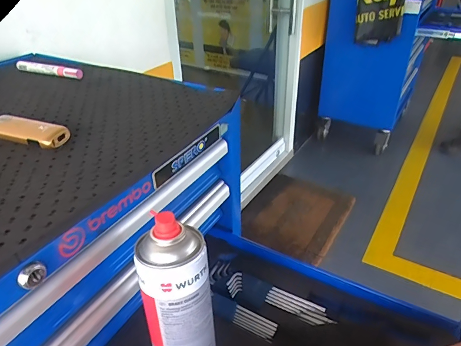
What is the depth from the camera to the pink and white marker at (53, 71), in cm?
59.3
